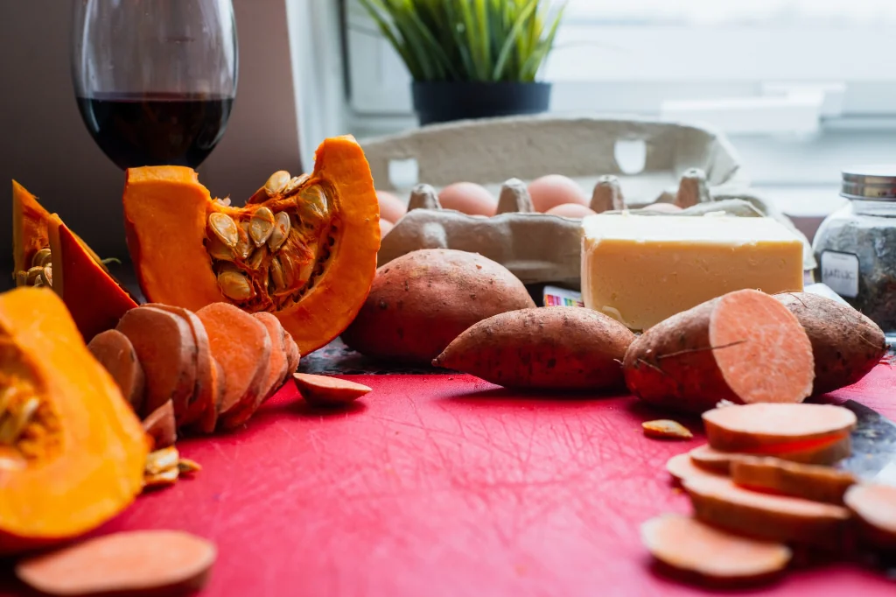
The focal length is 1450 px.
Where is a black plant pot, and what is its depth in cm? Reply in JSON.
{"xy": [478, 99], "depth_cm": 122.4}
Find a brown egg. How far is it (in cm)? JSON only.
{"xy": [556, 192], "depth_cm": 103.1}
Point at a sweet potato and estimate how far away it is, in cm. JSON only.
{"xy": [542, 349], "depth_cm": 76.0}
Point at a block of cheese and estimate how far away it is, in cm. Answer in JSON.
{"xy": [682, 263], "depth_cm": 82.8}
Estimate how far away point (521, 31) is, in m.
1.219
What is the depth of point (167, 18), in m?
0.817
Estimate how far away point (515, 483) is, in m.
0.655
